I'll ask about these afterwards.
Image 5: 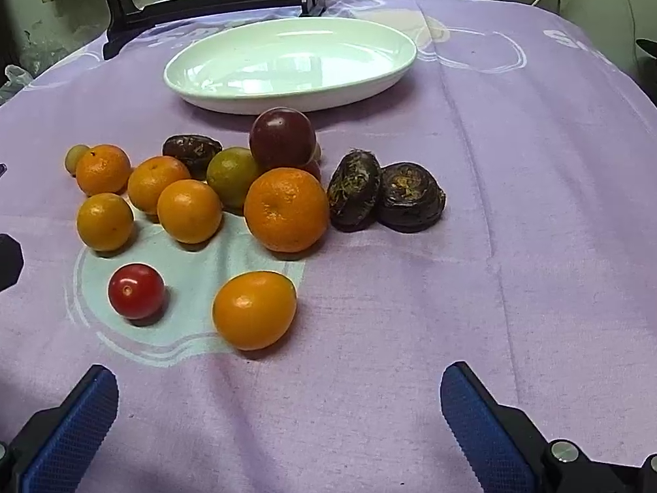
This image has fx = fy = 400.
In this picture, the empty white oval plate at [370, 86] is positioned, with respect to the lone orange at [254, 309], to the right.
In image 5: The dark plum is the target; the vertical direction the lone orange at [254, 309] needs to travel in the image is up.
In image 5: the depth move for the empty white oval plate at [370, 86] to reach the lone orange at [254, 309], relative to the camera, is closer
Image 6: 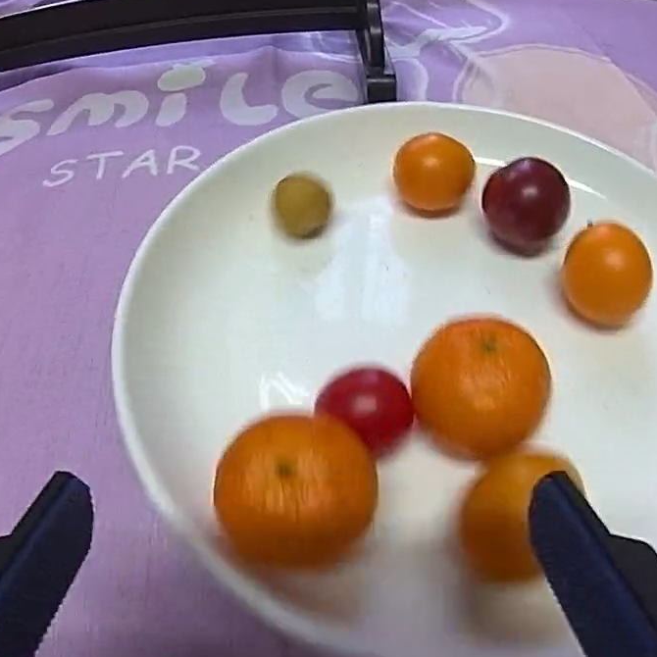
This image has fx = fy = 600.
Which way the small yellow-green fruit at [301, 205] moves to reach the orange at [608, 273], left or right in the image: right.
